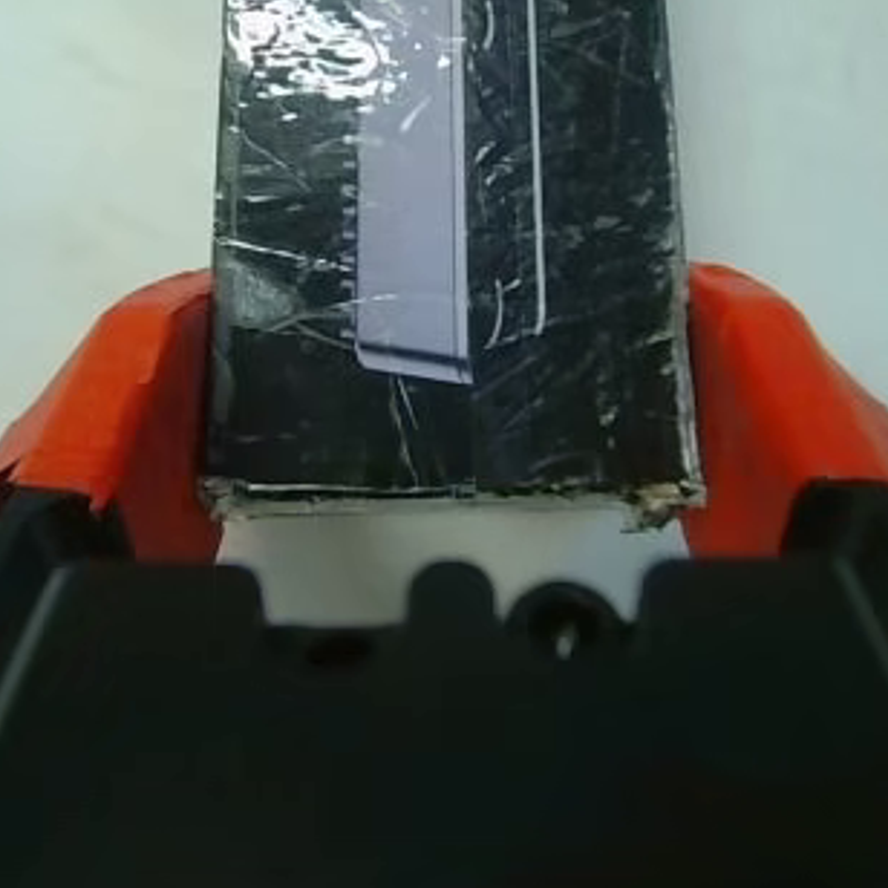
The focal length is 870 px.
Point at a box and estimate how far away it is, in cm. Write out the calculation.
Location: (451, 249)
Endpoints: (222, 84), (666, 90)
Size in the image = sqrt((666 - 222)**2 + (90 - 84)**2) = 444 px
Real size ~ 5.6 cm
Depth = focal length * real size / size in the image = 870 * 5.6 / 444 = 11.0 cm
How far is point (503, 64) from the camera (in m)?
0.111
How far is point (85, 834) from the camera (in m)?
0.046
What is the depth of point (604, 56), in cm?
11.1
